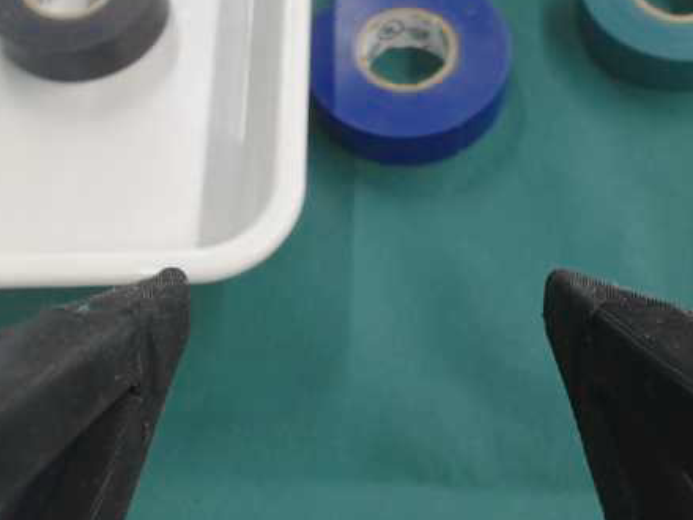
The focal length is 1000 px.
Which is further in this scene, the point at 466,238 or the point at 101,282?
the point at 466,238

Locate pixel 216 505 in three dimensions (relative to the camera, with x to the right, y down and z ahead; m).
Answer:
(-0.040, 0.075, 0.307)

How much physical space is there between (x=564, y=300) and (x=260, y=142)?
0.200 meters

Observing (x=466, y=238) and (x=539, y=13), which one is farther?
(x=539, y=13)

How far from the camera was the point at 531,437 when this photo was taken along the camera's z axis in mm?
310

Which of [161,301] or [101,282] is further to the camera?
[101,282]

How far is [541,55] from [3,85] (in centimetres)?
20.4

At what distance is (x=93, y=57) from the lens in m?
0.368

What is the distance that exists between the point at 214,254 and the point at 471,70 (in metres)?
0.119

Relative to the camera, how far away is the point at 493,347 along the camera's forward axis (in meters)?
0.324

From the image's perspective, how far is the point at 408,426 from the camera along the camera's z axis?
0.314 m

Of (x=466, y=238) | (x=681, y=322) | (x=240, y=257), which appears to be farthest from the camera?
(x=466, y=238)

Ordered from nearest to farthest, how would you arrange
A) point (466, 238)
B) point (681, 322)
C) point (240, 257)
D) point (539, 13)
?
point (681, 322) < point (240, 257) < point (466, 238) < point (539, 13)

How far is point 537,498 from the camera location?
0.988 feet

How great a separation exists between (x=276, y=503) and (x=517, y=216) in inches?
4.97

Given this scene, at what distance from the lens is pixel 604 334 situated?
0.446 feet

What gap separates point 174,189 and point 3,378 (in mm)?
254

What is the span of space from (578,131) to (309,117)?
98mm

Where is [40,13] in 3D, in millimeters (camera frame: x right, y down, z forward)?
(-113, -91, 370)

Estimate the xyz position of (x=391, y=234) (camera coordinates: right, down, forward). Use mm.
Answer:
(15, -9, 346)

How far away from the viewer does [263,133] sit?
1.098ft

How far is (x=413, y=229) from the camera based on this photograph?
0.346 m

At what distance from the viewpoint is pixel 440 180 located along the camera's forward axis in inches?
13.94
